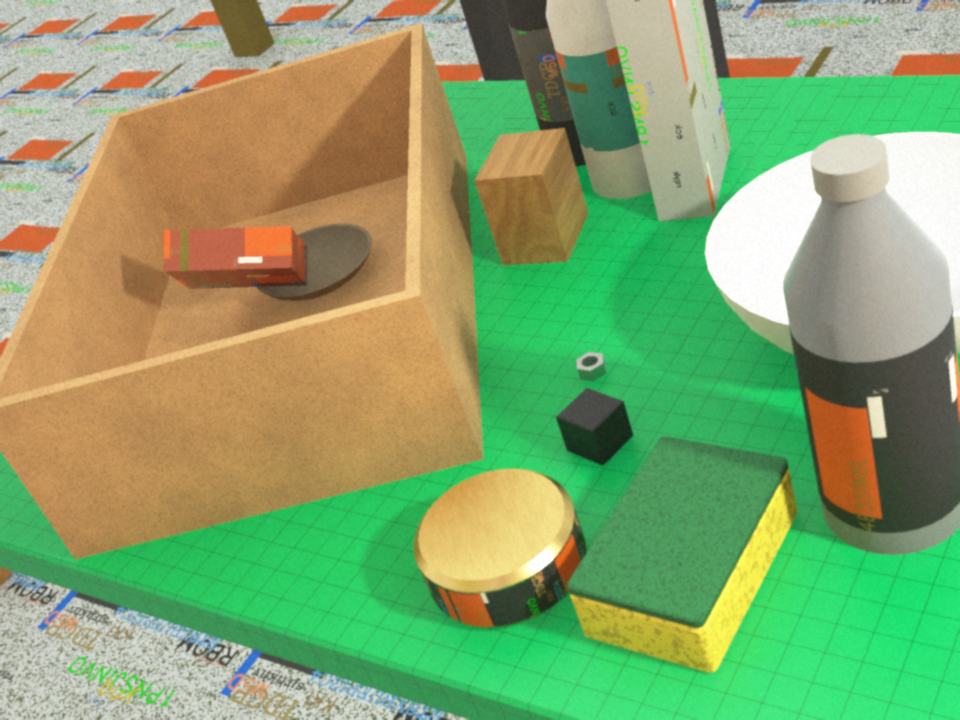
**Question:** Estimate the distance from the camera to the bowl seen at 327,261. Measure in centimeters.
**Answer:** 95.7 cm

**Question:** Give the depth of the box seen at 235,257 relative to the camera. Measure in centimeters.
**Answer:** 86.2 cm

**Question:** If I'm looking through this camera, how far away is the nut seen at 591,366? Measure in centimeters.
**Answer:** 76.1 cm

**Question:** Estimate depth: the surface at 952,527. Measure in centimeters.
**Answer:** 59.3 cm

**Question:** depth of the bottle seen at 875,358
Measure in centimeters.
**Answer:** 52.6 cm

**Question:** Which lies at the greater depth: the surface at 262,256 or the surface at 166,283?
**Answer:** the surface at 166,283

